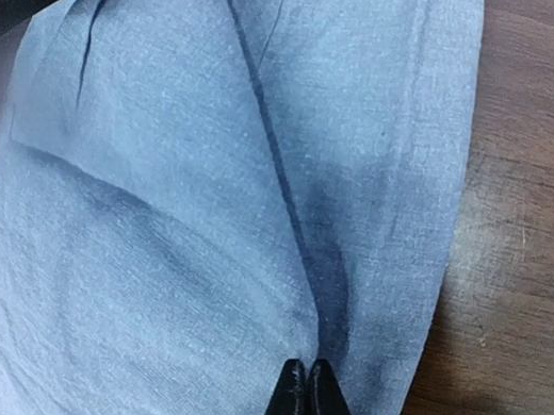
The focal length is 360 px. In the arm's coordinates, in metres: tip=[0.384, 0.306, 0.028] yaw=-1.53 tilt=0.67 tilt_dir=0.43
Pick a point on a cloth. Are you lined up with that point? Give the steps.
Cloth: pixel (221, 202)
Going straight down, the gripper lands at: (308, 374)
Offset right in the picture ≈ -0.025 m
Offset up in the picture ≈ 0.052 m
Picture right, in the arm's axes = (cos(yaw), sin(yaw)) = (cos(-1.53), sin(-1.53)) = (0.041, -0.999)
Picture up, in the arm's axes = (-sin(yaw), cos(yaw)) = (0.999, 0.041)
Move = offset right * picture right + offset up * picture up = -0.025 * (0.041, -0.999) + 0.052 * (0.999, 0.041) = (0.051, 0.027) m
New position = tip + move = (0.384, 0.306) + (0.051, 0.027) = (0.435, 0.333) m
Distance to move = sqrt(0.051^2 + 0.027^2) = 0.058 m
Lined up (within 0.02 m)? 0.058 >= 0.02, so no
